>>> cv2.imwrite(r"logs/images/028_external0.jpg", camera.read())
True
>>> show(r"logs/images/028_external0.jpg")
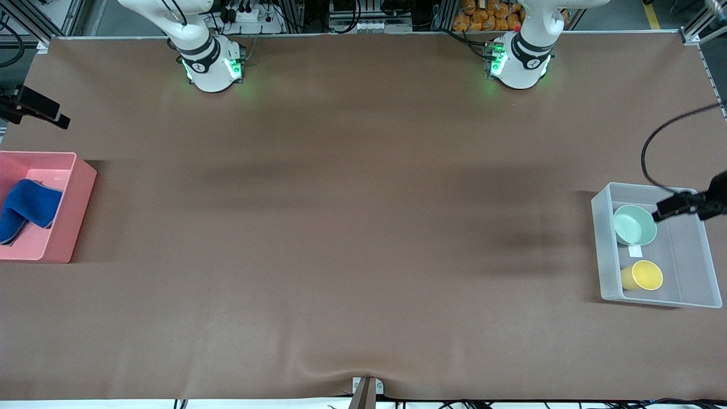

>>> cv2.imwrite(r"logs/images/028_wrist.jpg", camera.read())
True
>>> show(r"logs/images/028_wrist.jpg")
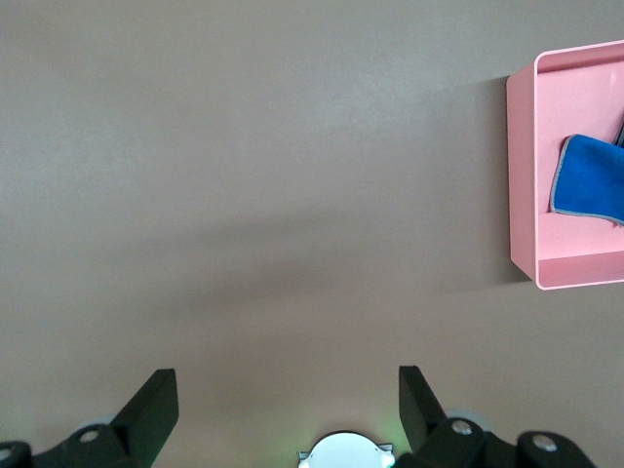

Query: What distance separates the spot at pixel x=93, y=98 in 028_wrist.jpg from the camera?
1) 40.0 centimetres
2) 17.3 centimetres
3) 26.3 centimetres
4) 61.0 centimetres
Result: 4) 61.0 centimetres
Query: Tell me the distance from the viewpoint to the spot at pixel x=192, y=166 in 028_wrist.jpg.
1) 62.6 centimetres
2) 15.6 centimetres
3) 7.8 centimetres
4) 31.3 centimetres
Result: 1) 62.6 centimetres
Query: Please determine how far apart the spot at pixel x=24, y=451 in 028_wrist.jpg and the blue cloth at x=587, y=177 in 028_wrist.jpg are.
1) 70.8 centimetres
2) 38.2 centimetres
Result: 1) 70.8 centimetres
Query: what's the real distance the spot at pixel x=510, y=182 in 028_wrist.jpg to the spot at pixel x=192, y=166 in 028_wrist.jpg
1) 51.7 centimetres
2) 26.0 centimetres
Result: 1) 51.7 centimetres
